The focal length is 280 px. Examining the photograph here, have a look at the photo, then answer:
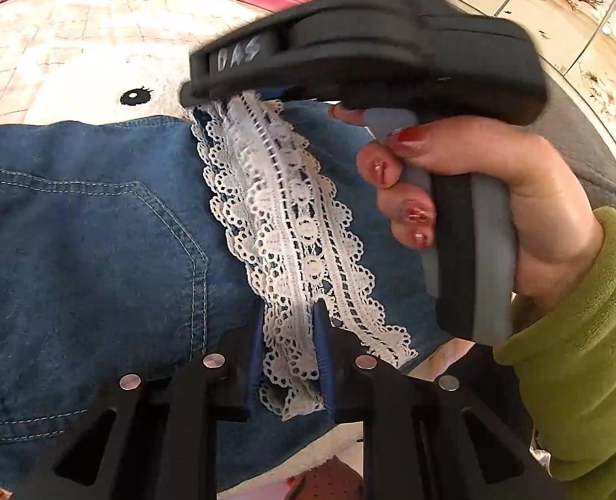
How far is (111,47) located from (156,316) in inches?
11.42

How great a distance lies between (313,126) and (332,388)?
0.583 ft

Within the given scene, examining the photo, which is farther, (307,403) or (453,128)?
(307,403)

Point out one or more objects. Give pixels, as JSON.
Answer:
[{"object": "bear-print blanket", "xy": [44, 62]}, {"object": "white lace hem strip", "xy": [287, 224]}]

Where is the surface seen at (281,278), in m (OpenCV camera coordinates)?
(-0.012, 0.013, 0.124)

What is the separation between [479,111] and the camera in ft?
0.209

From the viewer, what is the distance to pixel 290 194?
0.140 meters

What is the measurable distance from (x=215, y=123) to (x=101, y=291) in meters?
0.110

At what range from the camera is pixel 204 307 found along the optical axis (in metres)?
0.109

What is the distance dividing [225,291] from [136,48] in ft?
0.923

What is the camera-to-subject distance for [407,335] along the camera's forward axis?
0.490 ft

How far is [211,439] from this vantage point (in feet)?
0.173

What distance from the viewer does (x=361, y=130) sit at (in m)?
0.233

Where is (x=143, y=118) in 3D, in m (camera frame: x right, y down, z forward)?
(-0.097, -0.078, 0.130)

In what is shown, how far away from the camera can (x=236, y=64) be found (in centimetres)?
7.1

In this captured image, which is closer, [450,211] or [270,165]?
[450,211]

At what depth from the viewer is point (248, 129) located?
14.1cm

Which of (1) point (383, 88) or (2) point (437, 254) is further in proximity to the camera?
(2) point (437, 254)
